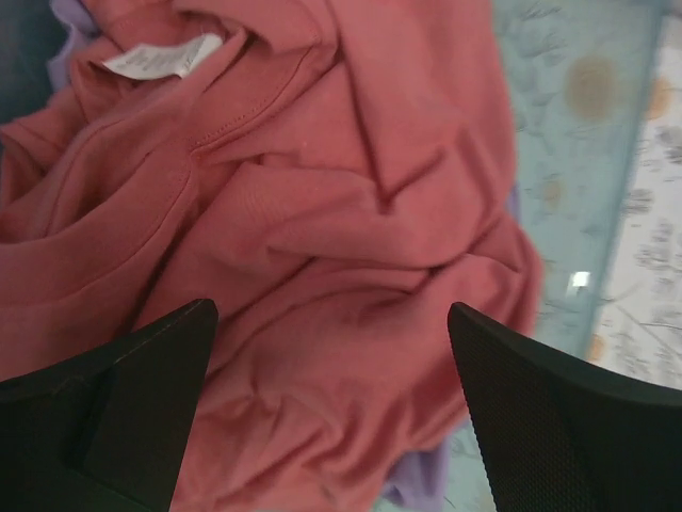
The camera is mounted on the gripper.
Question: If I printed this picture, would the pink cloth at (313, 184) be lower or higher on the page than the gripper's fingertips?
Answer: Higher

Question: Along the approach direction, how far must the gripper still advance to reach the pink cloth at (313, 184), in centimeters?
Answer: 4.6 cm

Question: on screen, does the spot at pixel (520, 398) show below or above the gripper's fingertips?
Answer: Below

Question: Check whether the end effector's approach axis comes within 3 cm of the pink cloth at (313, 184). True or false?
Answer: True

